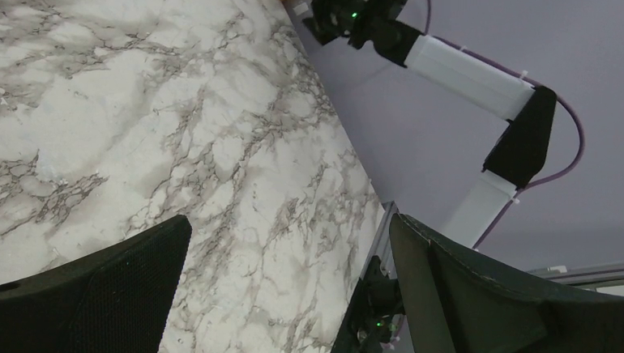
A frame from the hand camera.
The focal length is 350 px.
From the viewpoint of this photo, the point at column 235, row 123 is 50.2 centimeters away.
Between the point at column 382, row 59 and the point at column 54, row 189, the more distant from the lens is the point at column 382, row 59.
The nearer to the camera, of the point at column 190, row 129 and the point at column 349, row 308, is the point at column 190, row 129.
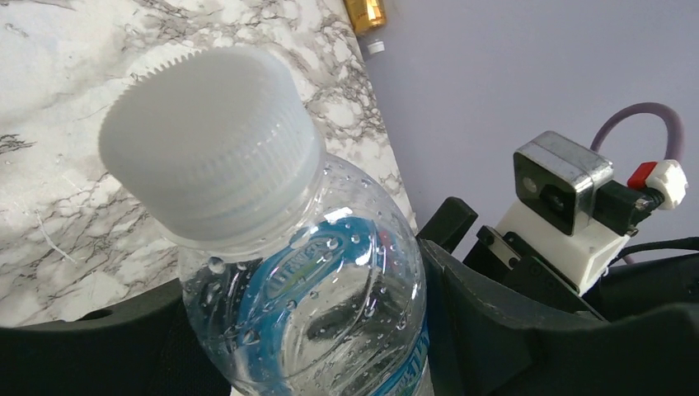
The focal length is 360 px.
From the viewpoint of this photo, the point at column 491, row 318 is 7.2 centimeters away.
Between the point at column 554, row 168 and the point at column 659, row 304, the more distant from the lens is the point at column 659, row 304.
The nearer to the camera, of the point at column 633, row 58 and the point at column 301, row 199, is the point at column 301, row 199.
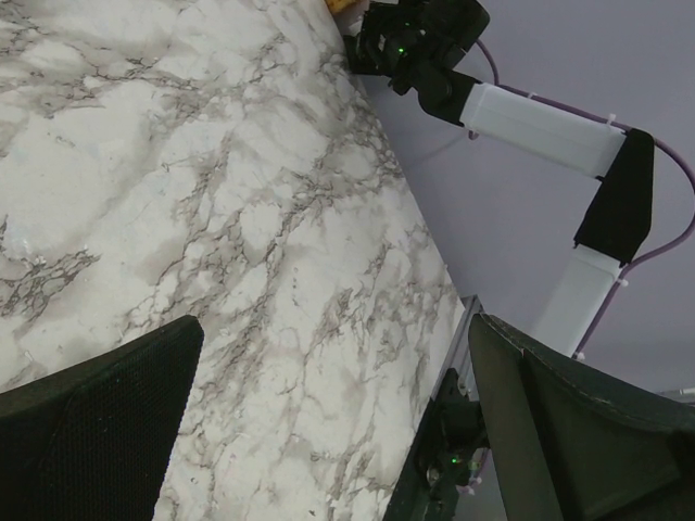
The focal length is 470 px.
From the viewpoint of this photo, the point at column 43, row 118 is 31.9 centimeters away.
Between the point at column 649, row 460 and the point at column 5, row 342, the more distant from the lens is the point at column 5, row 342.
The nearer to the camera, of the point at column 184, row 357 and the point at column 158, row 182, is the point at column 184, row 357.
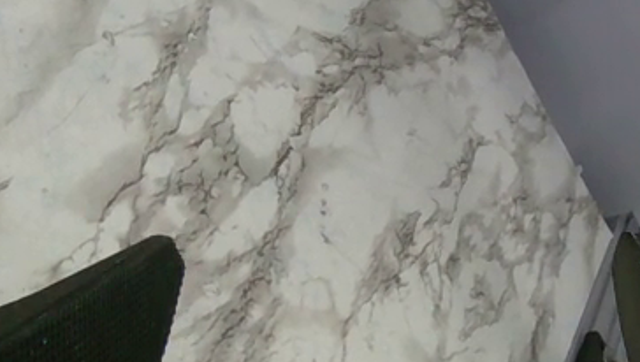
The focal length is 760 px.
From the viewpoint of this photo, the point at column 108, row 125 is 40.9 centimeters away.
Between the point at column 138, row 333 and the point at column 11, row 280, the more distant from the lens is the point at column 11, row 280.
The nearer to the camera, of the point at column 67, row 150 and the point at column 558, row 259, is the point at column 67, row 150.
